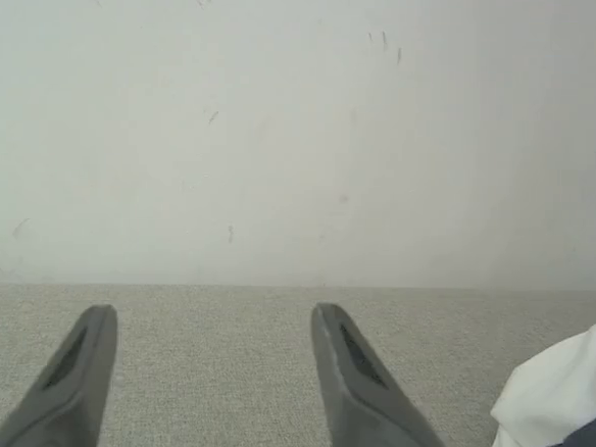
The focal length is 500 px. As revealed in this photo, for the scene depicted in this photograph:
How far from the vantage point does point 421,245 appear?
0.624 m

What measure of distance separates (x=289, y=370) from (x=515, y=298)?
0.268 m

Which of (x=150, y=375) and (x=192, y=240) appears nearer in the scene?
(x=150, y=375)

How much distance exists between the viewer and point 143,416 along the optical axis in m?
0.256

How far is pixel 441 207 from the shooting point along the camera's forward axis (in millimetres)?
607

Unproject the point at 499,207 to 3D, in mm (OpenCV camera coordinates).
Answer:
(233, -17, 627)

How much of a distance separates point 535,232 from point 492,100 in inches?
7.34

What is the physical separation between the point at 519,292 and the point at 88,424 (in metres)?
0.490

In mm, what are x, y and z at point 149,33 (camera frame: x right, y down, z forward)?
(-135, -172, 453)

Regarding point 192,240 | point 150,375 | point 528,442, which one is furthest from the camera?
point 192,240

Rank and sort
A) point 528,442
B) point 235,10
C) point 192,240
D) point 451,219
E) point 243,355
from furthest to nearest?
point 451,219 → point 192,240 → point 235,10 → point 243,355 → point 528,442

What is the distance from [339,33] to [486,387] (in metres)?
0.337

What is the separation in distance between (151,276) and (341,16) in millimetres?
331

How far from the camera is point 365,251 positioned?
0.609 metres

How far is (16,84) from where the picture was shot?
0.439m

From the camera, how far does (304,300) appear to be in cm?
41.8

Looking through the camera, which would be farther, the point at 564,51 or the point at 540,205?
the point at 540,205

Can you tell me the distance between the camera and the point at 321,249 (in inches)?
23.36

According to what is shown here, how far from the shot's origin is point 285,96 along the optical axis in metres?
0.508

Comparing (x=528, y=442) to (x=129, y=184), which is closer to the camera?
(x=528, y=442)

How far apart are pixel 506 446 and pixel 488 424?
0.112 feet

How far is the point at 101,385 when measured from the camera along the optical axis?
3.32 inches

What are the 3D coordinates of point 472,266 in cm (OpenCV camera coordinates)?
(21.2, 5.6, 65.6)
